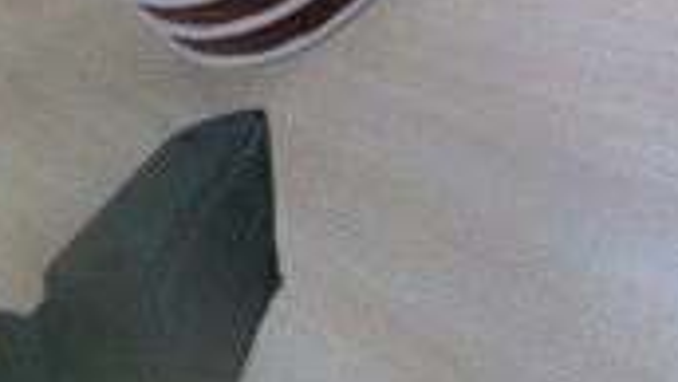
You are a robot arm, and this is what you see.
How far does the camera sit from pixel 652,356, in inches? 6.5 inches
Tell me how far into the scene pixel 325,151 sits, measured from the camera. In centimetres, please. 22.7 centimetres
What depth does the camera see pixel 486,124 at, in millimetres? 208 millimetres
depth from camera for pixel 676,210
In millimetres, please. 176 millimetres
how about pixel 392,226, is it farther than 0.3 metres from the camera No
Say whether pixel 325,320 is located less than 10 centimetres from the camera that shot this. No
